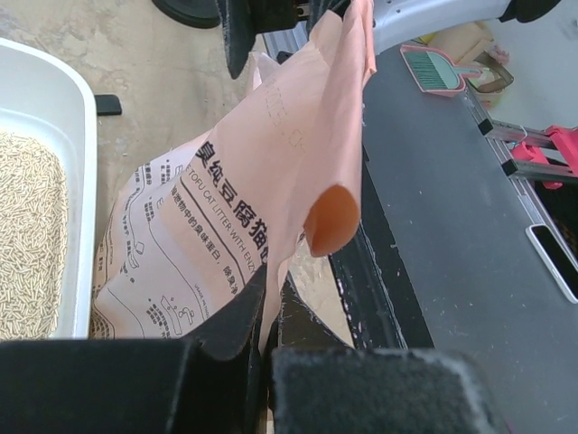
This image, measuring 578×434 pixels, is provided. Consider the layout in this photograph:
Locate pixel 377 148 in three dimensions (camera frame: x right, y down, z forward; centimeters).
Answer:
(13.6, -11.6, 57.7)

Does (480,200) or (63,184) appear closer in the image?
(63,184)

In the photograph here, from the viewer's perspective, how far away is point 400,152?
601 millimetres

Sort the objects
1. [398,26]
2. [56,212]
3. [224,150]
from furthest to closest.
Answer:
[398,26]
[56,212]
[224,150]

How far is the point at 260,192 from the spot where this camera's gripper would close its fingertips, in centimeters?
3.7

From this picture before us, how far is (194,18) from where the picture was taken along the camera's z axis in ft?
1.711

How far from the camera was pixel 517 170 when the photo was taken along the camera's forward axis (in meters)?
0.734

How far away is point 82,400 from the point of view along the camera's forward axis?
0.030m

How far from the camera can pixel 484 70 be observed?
2.411m

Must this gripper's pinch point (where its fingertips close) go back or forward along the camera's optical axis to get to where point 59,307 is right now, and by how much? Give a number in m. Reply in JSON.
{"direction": "forward", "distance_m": 0.123}

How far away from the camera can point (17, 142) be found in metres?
0.323

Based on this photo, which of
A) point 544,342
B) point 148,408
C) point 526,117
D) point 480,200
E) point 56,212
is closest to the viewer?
point 148,408

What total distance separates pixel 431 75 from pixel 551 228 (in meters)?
0.409

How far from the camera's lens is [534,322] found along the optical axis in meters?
0.535

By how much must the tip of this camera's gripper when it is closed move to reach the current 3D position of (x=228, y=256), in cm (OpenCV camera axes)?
(-2.2, -0.8, 1.2)

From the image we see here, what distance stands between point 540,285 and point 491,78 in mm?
2275

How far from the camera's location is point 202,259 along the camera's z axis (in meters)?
0.174

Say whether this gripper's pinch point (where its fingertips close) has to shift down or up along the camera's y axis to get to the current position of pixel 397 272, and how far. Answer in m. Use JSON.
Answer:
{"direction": "down", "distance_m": 0.044}

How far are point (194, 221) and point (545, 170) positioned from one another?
2.867 feet

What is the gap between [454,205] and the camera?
0.595 metres

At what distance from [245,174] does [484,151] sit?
742 millimetres

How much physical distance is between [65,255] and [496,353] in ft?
1.691

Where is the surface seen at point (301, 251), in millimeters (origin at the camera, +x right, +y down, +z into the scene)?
(7, 38, 416)

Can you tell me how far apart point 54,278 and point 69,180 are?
9.8cm

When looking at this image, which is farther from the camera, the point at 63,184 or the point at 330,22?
the point at 63,184

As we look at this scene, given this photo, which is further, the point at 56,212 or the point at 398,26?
the point at 398,26

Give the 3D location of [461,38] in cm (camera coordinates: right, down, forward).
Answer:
(38.7, -42.2, 81.1)
